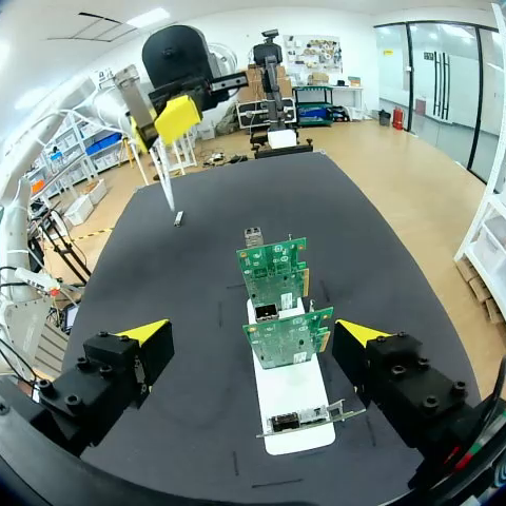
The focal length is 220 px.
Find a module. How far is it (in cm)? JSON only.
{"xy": [273, 273], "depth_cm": 23.0}
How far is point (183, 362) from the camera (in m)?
0.27
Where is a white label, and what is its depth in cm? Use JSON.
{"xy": [286, 299], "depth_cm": 26.5}
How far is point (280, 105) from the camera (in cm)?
205.3
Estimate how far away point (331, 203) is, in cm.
48.2
